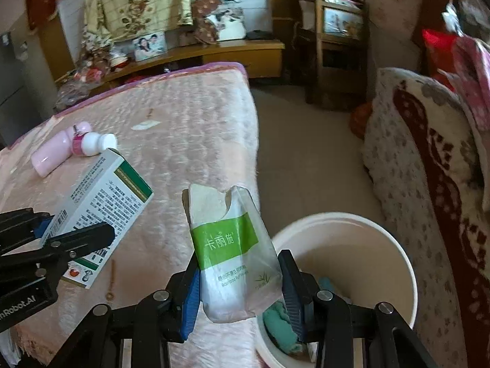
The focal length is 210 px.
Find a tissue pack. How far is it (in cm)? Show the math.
Location: (233, 250)
Edge pixels: (196, 256), (272, 242)
Apparent span = sqrt((272 - 196)^2 + (256 - 242)^2) = 77 px
Physical span ≈ 4.1 cm
Distance from the camera = focal length * physical span / apparent span = 210 * 4.1 / 77 = 11.2 cm
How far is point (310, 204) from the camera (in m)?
0.780
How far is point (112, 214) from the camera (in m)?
0.125
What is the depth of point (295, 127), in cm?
110.0
